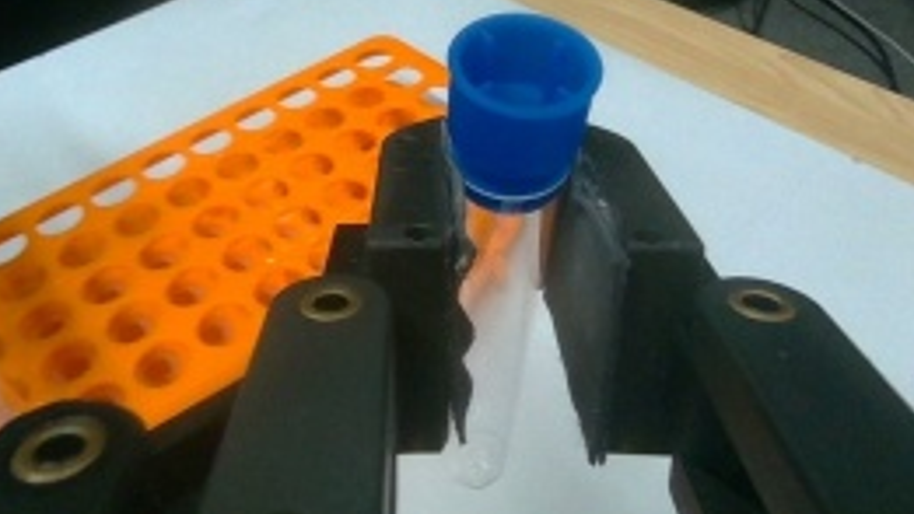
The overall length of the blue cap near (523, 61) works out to 0.8 in.
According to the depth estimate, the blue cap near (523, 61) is 2.9 in from the camera.
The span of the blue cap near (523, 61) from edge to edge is 0.5 in.
